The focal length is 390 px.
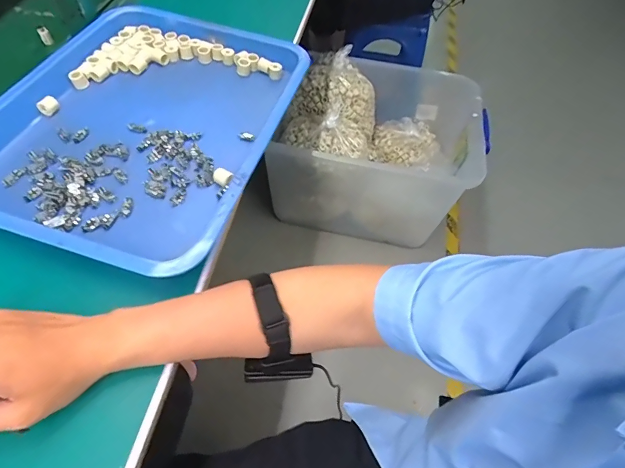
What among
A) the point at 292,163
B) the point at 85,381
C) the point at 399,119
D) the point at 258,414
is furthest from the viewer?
the point at 399,119

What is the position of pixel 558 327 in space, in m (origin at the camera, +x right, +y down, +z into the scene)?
(0.151, 0.058, 0.240)

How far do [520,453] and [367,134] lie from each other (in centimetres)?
115.7

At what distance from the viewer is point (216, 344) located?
0.361m

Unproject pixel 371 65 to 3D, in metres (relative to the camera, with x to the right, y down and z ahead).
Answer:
(0.200, -0.569, 1.316)

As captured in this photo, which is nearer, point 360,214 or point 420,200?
point 420,200

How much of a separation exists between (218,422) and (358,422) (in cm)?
49.8

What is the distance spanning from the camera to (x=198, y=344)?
358 mm

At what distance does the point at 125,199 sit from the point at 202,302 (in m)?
0.188

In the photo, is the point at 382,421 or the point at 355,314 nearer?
the point at 355,314

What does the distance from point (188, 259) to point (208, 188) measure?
0.120 metres

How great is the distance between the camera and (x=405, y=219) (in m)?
1.264

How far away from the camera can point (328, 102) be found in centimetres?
118.9

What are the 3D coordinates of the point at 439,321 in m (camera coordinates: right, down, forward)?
(0.096, 0.066, 0.297)

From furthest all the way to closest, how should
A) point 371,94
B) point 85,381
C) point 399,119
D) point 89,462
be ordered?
point 399,119, point 371,94, point 89,462, point 85,381

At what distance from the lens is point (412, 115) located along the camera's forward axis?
4.723 ft

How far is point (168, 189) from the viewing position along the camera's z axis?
47.6 centimetres

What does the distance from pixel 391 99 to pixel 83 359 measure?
1338mm

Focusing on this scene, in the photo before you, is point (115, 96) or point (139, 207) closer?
point (139, 207)

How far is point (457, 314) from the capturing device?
29.0 centimetres

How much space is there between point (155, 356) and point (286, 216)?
1.015 meters

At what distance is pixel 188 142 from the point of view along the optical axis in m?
0.517

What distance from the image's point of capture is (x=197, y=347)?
360 mm
